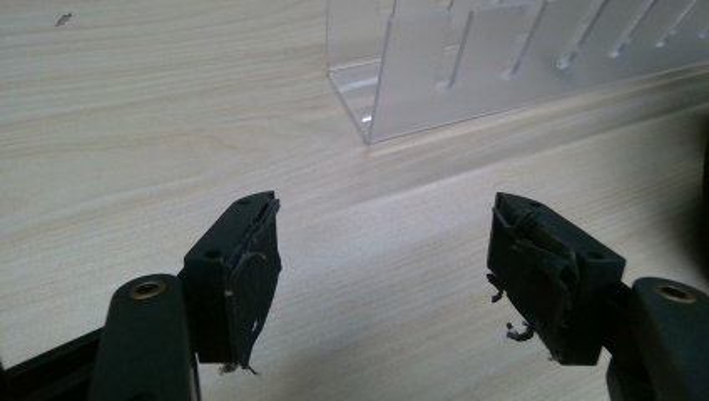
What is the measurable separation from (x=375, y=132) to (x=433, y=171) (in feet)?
0.119

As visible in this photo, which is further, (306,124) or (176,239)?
(306,124)

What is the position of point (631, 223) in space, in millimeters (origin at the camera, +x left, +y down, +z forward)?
(-139, 11, 181)

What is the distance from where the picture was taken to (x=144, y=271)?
146 mm

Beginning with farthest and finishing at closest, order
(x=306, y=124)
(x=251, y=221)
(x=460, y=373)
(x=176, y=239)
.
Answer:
(x=306, y=124)
(x=176, y=239)
(x=460, y=373)
(x=251, y=221)

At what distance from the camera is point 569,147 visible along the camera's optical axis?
0.680ft

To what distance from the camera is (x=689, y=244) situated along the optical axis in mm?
177

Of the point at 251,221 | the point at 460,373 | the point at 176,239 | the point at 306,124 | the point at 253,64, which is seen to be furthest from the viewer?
the point at 253,64

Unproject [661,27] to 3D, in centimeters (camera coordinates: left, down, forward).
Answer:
(-17.3, -9.8, 20.4)

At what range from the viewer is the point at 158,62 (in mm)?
219

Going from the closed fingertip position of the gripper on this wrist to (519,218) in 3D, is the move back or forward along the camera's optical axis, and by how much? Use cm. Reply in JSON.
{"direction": "back", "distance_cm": 2.7}

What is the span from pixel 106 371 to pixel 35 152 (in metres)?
0.179

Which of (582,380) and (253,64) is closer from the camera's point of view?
(582,380)

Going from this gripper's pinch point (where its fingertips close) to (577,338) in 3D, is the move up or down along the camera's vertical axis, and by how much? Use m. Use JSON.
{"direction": "down", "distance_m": 0.020}

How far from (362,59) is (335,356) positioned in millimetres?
172

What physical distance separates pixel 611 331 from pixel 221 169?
16.3cm

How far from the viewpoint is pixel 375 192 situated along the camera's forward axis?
178 mm

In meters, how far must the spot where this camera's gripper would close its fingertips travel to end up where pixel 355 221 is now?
0.055

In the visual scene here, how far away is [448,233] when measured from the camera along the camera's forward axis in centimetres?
16.8

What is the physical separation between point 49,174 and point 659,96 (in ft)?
1.187

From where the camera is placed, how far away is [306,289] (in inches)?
5.80

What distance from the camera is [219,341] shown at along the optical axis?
0.232 feet

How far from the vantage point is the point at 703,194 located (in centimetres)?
19.6

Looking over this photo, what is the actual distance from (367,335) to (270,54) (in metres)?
0.183

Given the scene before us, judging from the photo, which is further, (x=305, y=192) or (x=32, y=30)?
(x=32, y=30)

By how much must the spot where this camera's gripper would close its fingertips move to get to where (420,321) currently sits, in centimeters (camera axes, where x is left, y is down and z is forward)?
(-1.7, 4.1, 3.0)

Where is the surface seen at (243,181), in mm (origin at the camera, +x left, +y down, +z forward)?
(54, -9, 175)
